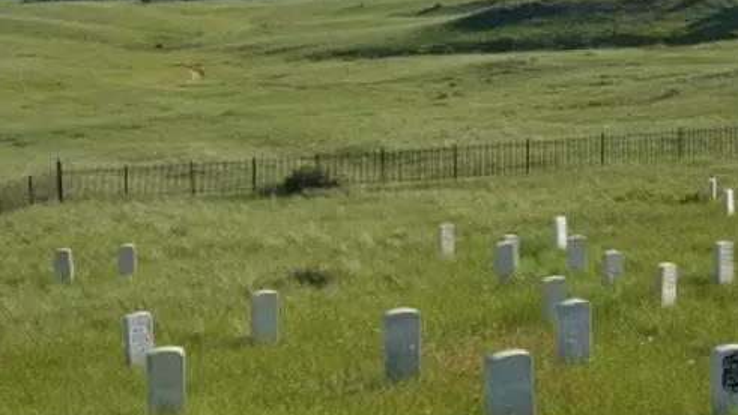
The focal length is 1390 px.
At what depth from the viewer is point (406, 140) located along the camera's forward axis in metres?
43.9

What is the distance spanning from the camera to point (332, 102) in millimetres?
59543

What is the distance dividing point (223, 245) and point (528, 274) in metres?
6.92

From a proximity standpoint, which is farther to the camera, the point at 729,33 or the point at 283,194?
the point at 729,33

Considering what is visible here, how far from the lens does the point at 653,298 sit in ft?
50.4

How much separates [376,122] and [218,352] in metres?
37.5

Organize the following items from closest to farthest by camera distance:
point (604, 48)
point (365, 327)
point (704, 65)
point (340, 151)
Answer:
1. point (365, 327)
2. point (340, 151)
3. point (704, 65)
4. point (604, 48)

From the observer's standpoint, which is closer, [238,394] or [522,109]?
[238,394]

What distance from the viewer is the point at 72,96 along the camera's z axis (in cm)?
6757

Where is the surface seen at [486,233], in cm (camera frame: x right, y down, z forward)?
(200, 45, 2378)

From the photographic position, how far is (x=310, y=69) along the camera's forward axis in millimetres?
75785

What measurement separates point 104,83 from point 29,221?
47962 mm

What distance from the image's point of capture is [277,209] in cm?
3053

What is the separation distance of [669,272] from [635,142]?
2588cm

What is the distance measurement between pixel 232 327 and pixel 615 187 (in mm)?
16785

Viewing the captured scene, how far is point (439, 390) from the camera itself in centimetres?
1046

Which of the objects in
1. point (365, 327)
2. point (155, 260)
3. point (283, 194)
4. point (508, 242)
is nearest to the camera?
point (365, 327)

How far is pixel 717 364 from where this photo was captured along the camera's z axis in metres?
9.06

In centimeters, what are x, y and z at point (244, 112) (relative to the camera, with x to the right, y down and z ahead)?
(-510, -390, 5688)

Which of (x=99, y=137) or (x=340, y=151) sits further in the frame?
(x=99, y=137)

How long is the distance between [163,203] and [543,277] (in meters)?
16.2

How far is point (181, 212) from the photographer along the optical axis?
97.0 ft

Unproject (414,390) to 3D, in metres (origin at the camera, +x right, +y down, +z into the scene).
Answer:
(0.34, 1.37, 10.49)
